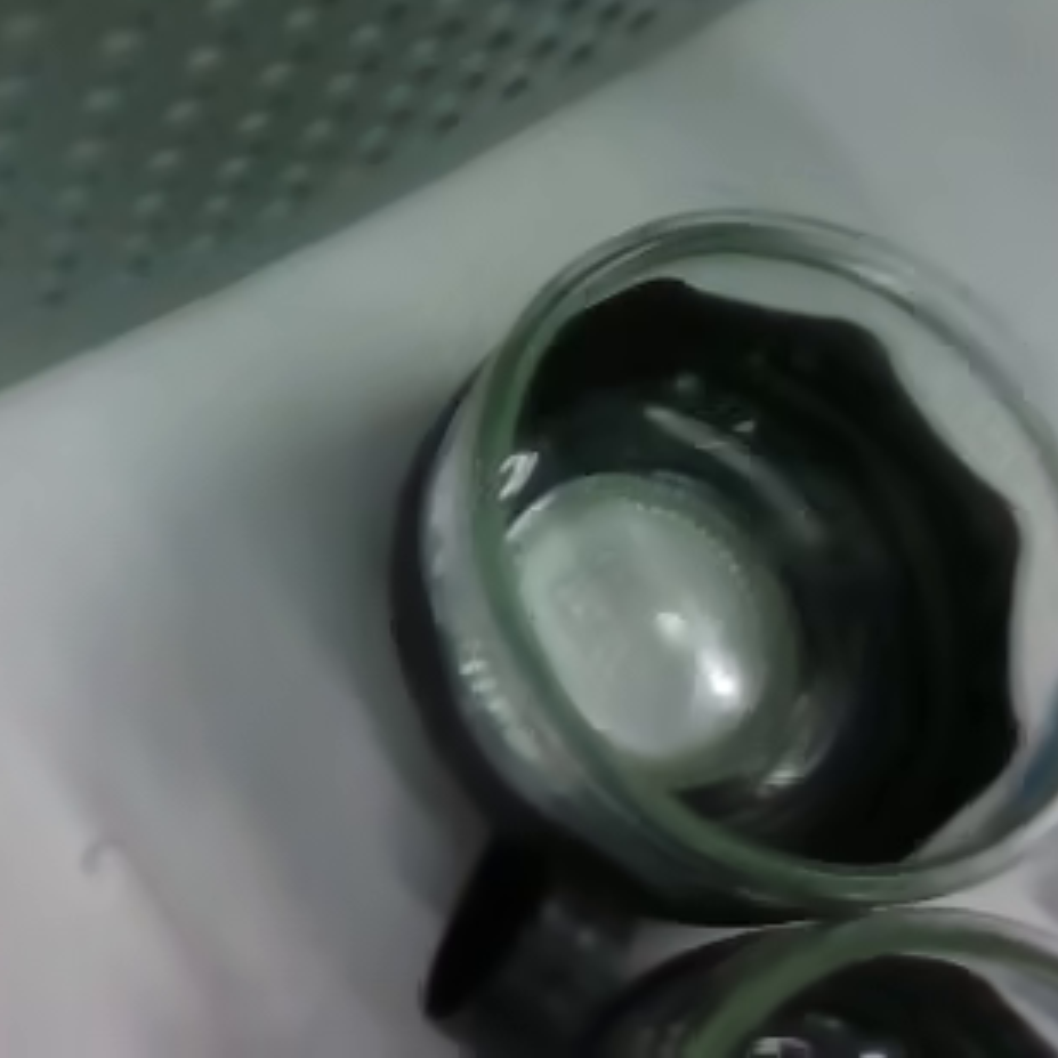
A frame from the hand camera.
Q: How wide must the gripper open to fit around the cup?
A: Approx. 8.4 cm
Q: Please tell me the depth of the cup as seen from the camera.
A: Approx. 26.8 cm
